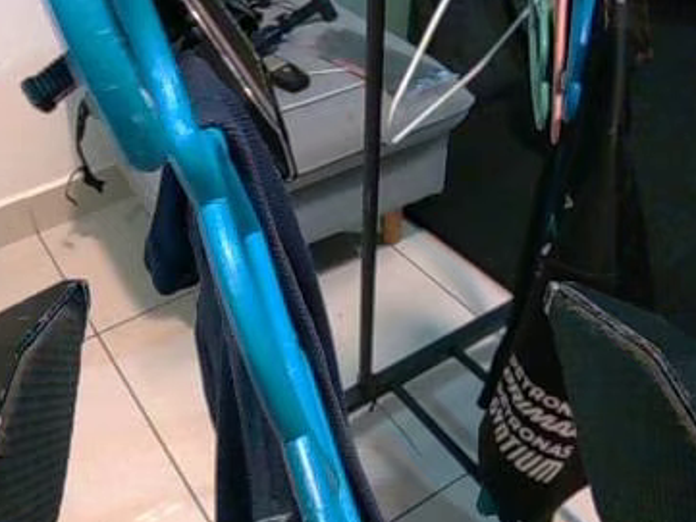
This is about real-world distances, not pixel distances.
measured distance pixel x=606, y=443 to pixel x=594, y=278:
24 in
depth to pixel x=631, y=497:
4 in
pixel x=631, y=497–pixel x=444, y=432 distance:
41 in
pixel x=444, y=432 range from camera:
43 in
